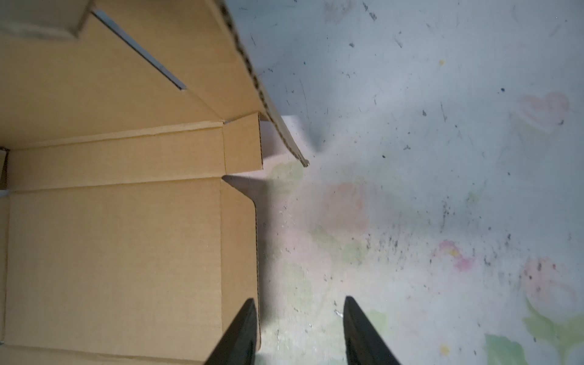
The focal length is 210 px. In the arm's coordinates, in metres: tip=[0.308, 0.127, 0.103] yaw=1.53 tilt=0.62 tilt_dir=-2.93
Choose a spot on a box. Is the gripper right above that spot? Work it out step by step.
Box: at (128, 252)
Going straight down, the gripper lands at: (314, 264)
Error right in the picture ≈ -0.191 m
Error up in the picture ≈ 0.004 m
Picture right, in the arm's axes = (cos(yaw), sin(yaw)) = (cos(1.53), sin(1.53)) = (0.041, 0.999)
Picture up, in the arm's axes = (-sin(yaw), cos(yaw)) = (-0.999, 0.041)
Move = error right × picture right + error up × picture up = -0.191 × (0.041, 0.999) + 0.004 × (-0.999, 0.041) = (-0.012, -0.191) m
New position = tip + move = (0.308, 0.127) + (-0.012, -0.191) = (0.296, -0.064) m
Distance to move = √((-0.012)² + (-0.191)²) = 0.191 m
Lined up (within 0.02 m)? 0.191 ≥ 0.02, so no
